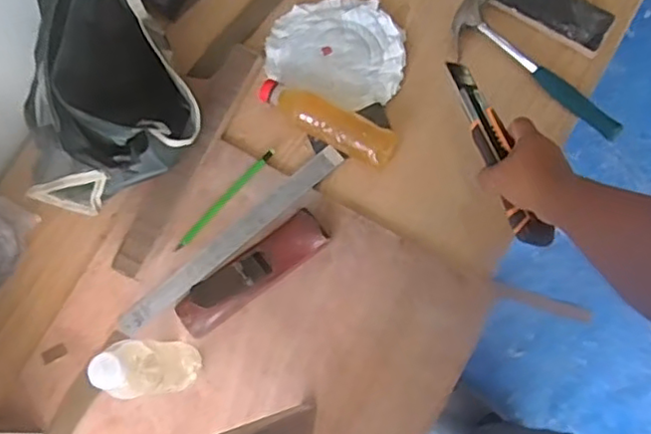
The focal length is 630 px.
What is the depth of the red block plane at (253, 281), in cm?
73.9
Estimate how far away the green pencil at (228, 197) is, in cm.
78.6
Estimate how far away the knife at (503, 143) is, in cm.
70.4
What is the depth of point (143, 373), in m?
0.63
